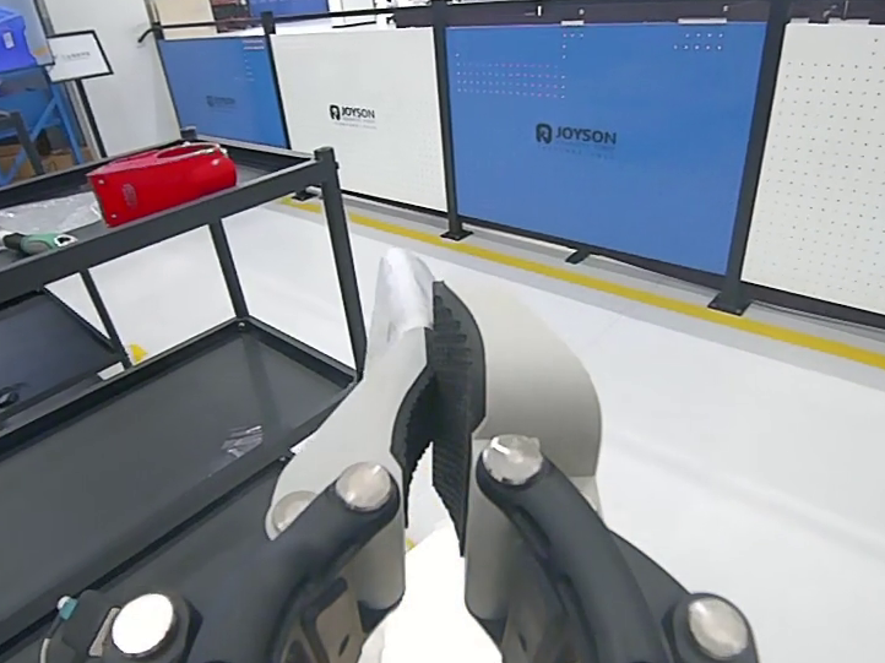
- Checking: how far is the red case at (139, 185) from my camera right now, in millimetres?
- Approximately 624 millimetres.
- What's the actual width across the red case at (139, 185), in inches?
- Probably around 2.6 inches.
